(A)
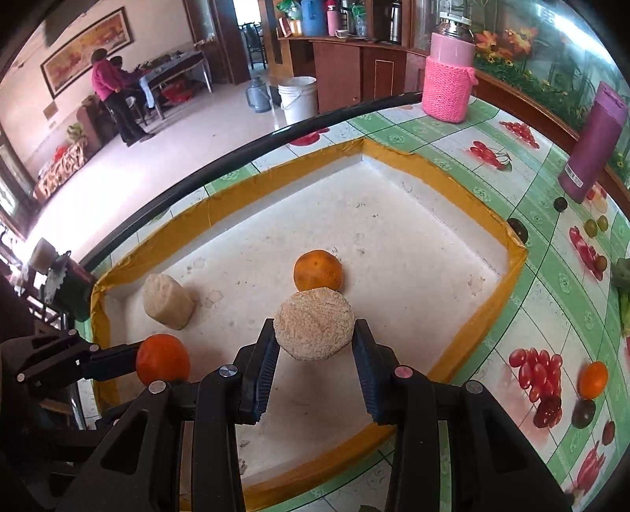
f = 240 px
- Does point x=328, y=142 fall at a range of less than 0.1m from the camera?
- no
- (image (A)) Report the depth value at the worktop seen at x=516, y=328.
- 0.13m
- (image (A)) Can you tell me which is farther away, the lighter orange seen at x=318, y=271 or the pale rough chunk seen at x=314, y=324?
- the lighter orange
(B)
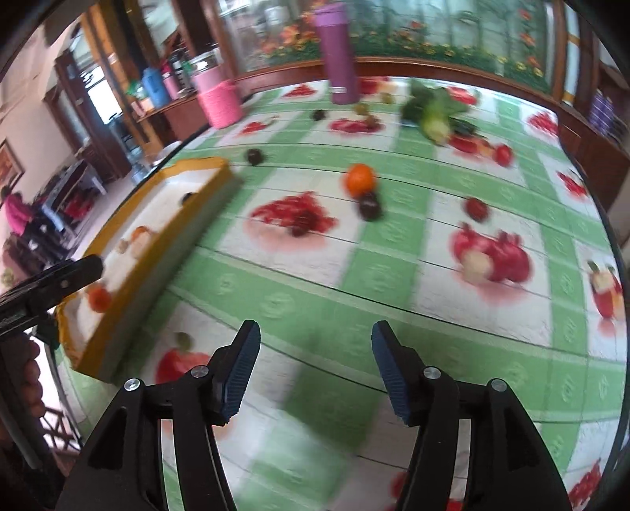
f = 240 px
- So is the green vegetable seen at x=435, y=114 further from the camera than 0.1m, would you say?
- yes
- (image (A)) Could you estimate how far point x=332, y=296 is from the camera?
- 0.11m
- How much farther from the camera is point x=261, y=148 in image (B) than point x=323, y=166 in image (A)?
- 0.13m
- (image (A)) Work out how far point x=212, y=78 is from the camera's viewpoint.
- 2.86m
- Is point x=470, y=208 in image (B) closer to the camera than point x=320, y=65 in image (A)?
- yes
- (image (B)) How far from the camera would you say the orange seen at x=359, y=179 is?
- 0.21m
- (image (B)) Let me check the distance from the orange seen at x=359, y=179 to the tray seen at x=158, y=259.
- 0.21m
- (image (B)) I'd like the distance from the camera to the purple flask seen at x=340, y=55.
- 0.32m
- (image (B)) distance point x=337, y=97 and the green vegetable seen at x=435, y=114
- 0.22m
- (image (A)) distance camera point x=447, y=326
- 0.14m
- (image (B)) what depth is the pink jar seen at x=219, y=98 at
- 0.39m
